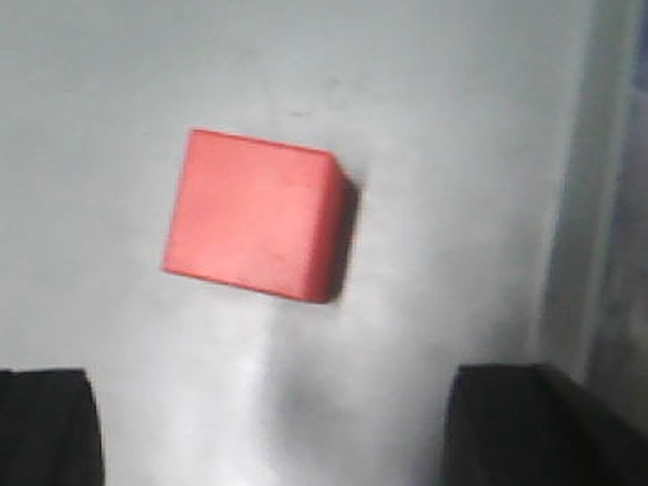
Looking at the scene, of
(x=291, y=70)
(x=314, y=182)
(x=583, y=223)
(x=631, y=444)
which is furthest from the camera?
(x=291, y=70)

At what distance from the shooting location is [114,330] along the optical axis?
24.1cm

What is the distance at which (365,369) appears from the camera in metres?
0.231

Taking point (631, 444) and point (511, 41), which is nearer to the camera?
point (631, 444)

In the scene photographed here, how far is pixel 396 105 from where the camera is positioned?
235 millimetres

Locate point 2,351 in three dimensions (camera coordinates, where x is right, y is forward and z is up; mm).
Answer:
(-90, 245, -31)

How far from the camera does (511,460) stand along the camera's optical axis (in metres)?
0.098

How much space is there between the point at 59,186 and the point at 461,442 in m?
0.168

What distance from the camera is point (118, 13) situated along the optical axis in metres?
0.247

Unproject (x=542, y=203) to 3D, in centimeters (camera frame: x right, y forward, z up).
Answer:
(5.5, 22.8, 1.0)

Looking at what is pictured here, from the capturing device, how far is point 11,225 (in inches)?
9.72

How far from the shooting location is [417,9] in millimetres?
236

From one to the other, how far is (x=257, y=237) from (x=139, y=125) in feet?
0.216

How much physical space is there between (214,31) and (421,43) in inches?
2.25

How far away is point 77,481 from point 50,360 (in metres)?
0.144

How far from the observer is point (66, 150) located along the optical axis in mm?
246

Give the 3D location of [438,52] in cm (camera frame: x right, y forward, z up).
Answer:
(3.1, 23.5, 5.1)

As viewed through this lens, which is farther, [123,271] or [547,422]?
[123,271]

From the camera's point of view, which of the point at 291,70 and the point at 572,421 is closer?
the point at 572,421

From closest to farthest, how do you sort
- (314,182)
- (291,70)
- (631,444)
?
(631,444) < (314,182) < (291,70)

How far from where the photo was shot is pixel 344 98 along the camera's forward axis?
23.7 centimetres

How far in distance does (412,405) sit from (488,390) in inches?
4.73

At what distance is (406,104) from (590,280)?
0.064 m
